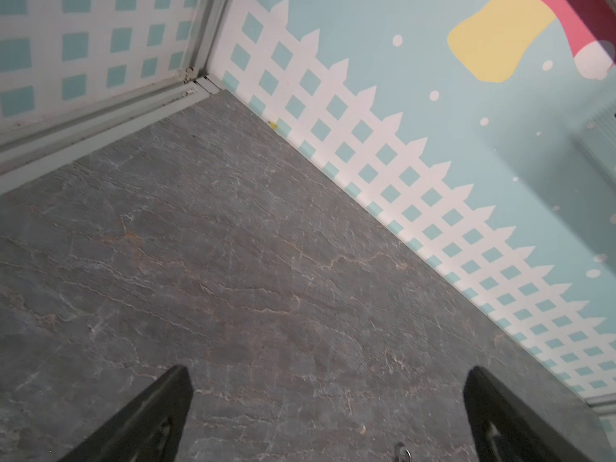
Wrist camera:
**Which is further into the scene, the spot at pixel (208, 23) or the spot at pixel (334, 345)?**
spot at pixel (208, 23)

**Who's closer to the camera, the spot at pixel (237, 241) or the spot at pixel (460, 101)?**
spot at pixel (237, 241)

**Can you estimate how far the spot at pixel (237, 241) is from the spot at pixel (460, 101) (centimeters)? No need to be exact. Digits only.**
39

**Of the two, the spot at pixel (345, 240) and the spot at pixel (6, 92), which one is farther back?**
spot at pixel (345, 240)

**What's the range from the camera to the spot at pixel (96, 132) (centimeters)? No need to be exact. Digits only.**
33

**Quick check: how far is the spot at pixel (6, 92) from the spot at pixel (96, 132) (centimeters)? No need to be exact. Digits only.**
7

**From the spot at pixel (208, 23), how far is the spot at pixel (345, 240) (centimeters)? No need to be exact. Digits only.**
39

